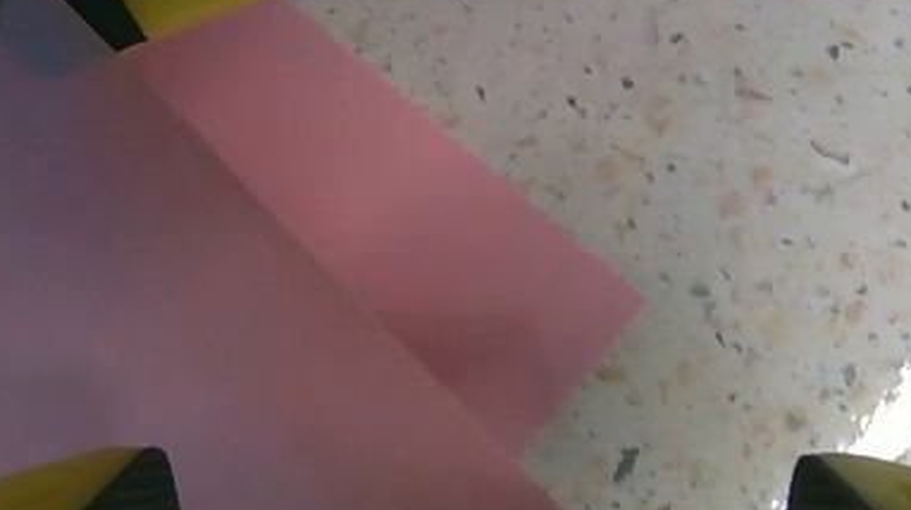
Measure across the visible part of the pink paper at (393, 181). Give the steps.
True size ~ 2.6 cm
Edge pixels: (318, 258), (442, 132)
Size in pixels = sqrt((442 - 318)**2 + (258 - 132)**2) = 177 px
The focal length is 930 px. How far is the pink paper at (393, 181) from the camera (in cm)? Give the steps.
Depth = focal length * true size / size in pixels = 930 * 2.6 / 177 = 13.7 cm
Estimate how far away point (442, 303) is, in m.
0.14
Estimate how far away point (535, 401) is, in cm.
13.6
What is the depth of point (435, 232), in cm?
13.8
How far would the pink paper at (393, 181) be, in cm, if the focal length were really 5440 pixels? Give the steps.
Depth = focal length * true size / size in pixels = 5440 * 2.6 / 177 = 79.9 cm
